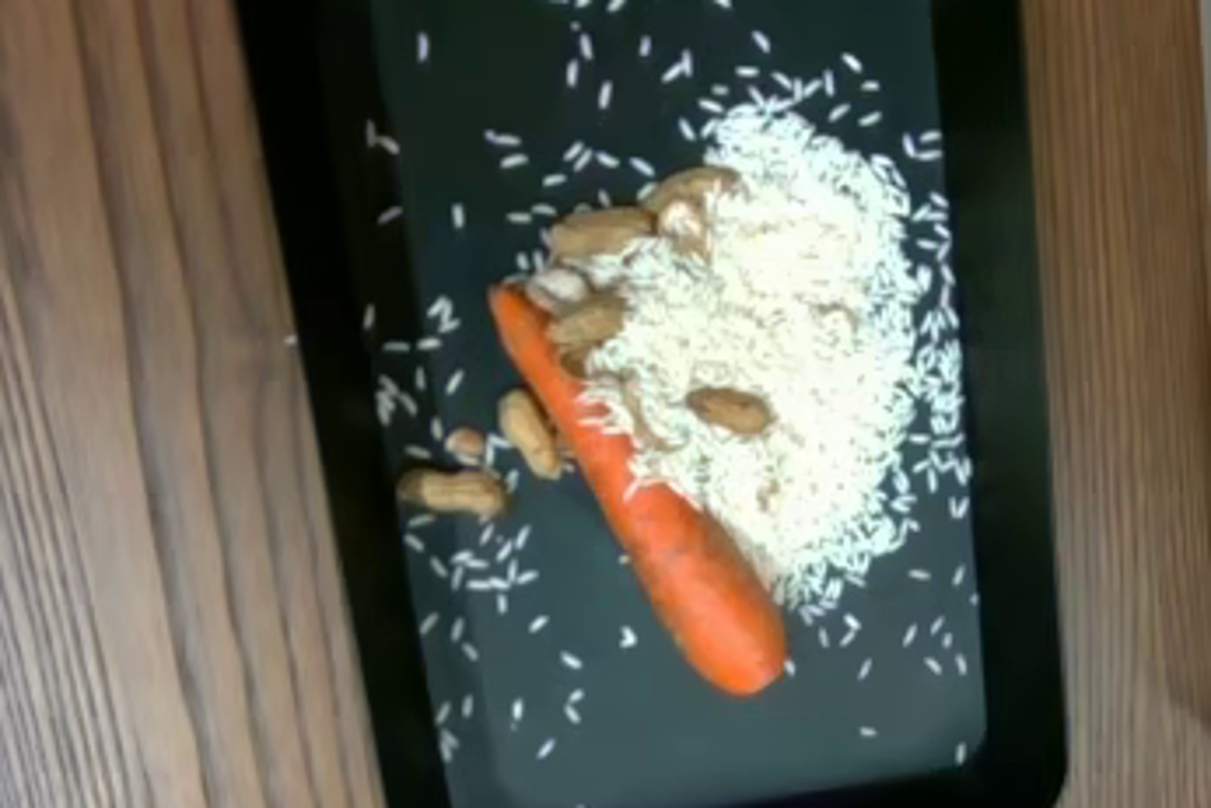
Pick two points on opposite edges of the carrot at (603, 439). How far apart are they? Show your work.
Physical size: about 12.8 cm
Edges: (502, 287), (766, 683)
Size in pixels = sqrt((766 - 502)^2 + (683 - 287)^2) = 476 px
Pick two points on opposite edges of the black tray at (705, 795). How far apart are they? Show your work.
Physical size: about 20.5 cm
Edges: (318, 439), (1041, 391)
Size in pixels = sqrt((1041 - 318)^2 + (439 - 391)^2) = 725 px
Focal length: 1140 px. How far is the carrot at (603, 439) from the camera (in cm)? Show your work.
Depth = focal length * physical size / size in pixels = 1140 * 12.8 / 476 = 30.7 cm
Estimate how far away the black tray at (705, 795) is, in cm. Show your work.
Depth = focal length * physical size / size in pixels = 1140 * 20.5 / 725 = 32.2 cm
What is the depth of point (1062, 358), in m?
0.340
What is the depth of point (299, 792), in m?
0.325
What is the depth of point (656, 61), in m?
0.303
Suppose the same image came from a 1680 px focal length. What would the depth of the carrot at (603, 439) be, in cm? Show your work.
Depth = focal length * physical size / size in pixels = 1680 * 12.8 / 476 = 45.2 cm
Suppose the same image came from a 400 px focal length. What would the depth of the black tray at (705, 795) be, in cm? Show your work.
Depth = focal length * physical size / size in pixels = 400 * 20.5 / 725 = 11.3 cm
